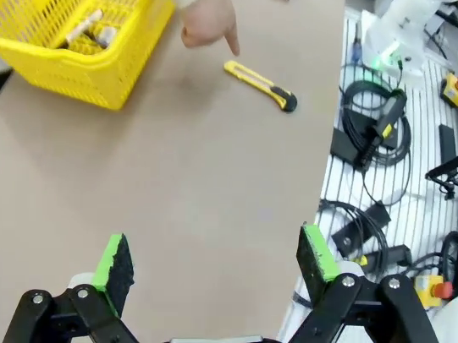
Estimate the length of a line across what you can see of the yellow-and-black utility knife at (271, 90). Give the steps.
Actual size ≈ 14.1 cm
Opposite edges: (229, 61), (295, 107)
Size in the image = √((295 − 229)² + (107 − 61)²) = 80 px
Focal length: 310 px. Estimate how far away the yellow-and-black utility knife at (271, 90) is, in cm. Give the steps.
Depth = focal length × actual size ÷ size in the image = 310 × 14.1 ÷ 80 = 54.6 cm
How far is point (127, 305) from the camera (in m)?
0.38
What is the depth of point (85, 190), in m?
0.43
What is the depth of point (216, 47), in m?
0.55
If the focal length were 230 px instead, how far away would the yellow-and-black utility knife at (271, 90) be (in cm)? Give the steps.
Depth = focal length × actual size ÷ size in the image = 230 × 14.1 ÷ 80 = 40.5 cm
